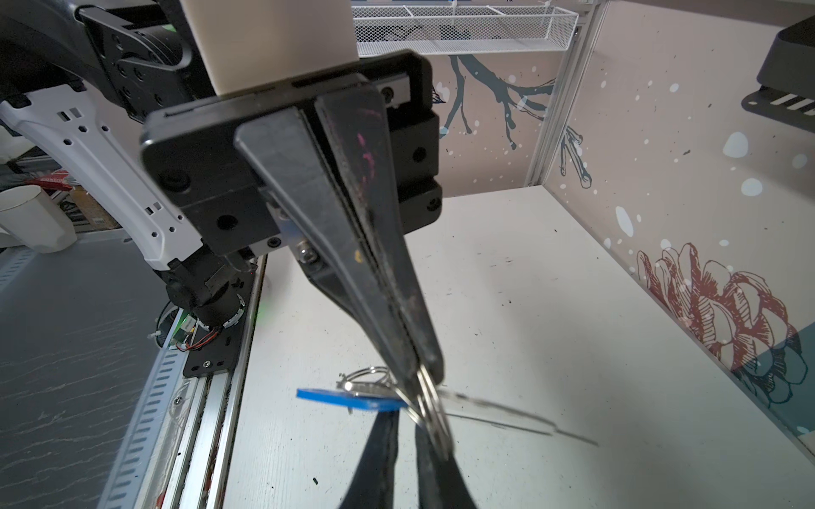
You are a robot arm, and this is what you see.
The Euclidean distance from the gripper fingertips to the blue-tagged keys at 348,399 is 19mm.
